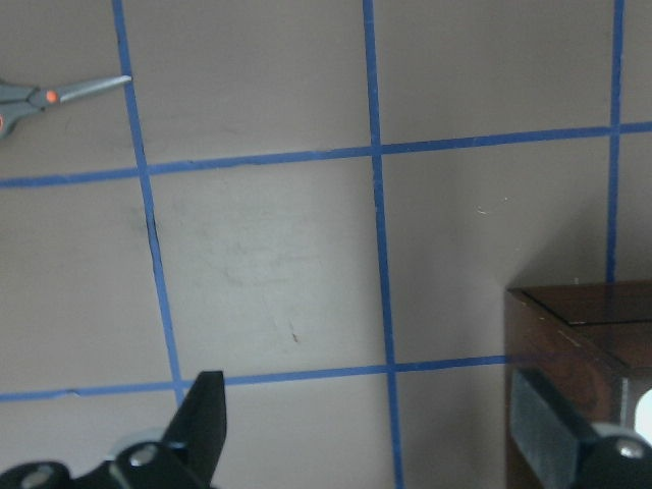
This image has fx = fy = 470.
The range from the camera to point (573, 67) is 46.7 cm.
The depth at point (522, 134) is 47.7 cm.
The distance from the camera to point (94, 191) is 49.3 cm.
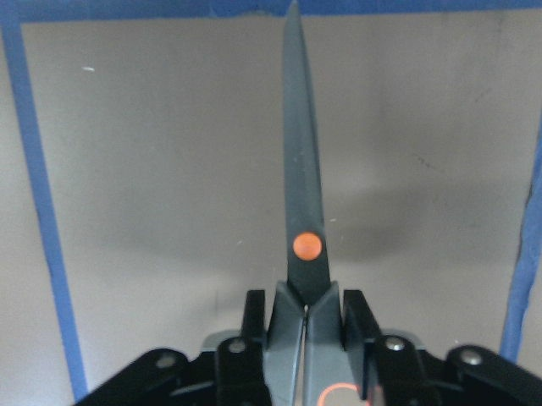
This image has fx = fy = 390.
The range from the camera to point (364, 328) is 12.9 cm.
The depth at point (431, 140) is 17.9 cm.
The distance from the camera to point (29, 200) is 19.9 cm.
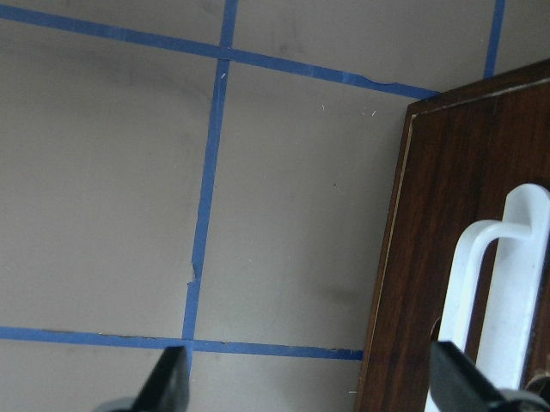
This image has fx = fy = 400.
The range from the camera to point (199, 132) is 32.6 cm.
The depth at point (430, 186) is 30.1 cm.
The distance from the camera to point (45, 63) is 30.0 cm.
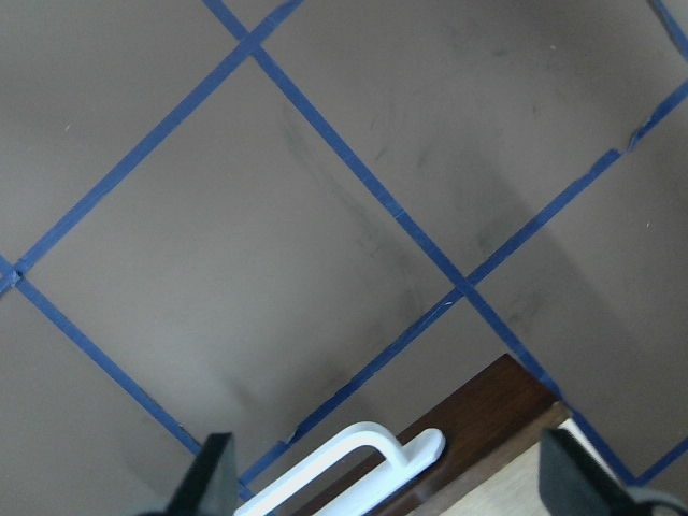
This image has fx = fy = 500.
The range from the camera to point (498, 490) is 22.0 cm.
The depth at point (507, 390) is 25.5 cm.
The distance from the camera to point (415, 367) is 40.2 cm.
